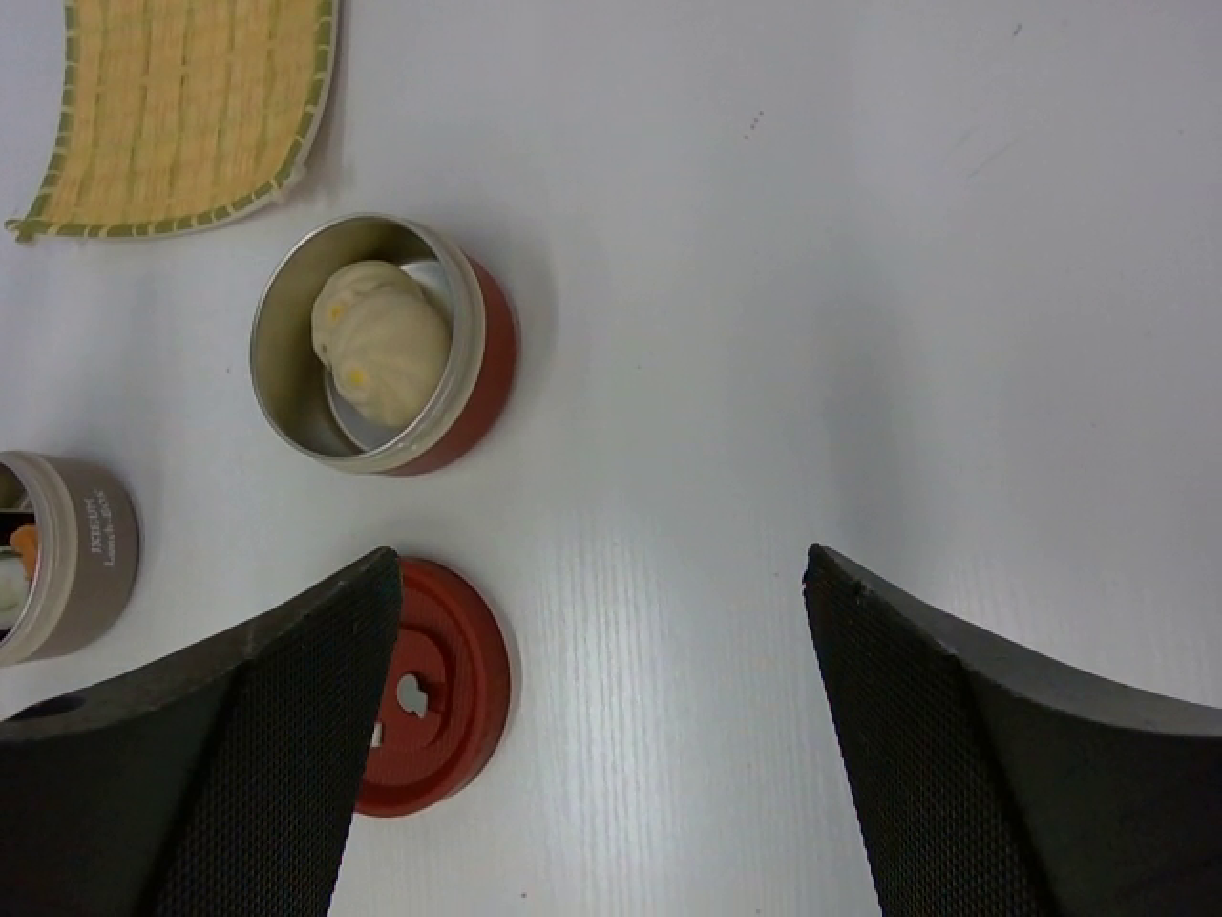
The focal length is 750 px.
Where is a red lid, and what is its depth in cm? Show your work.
Position in the image: (449, 688)
Edge pixels: (423, 808), (465, 581)
Apparent size = sqrt((465 - 423)^2 + (808 - 581)^2) = 231 px
True size: about 10.0 cm
Distance = focal length * true size / apparent size = 750 * 10.0 / 231 = 32.5 cm
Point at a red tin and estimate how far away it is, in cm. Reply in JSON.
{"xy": [487, 362], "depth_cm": 32.0}
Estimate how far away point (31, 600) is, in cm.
37.2
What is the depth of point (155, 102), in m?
0.454
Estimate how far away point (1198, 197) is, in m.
0.268
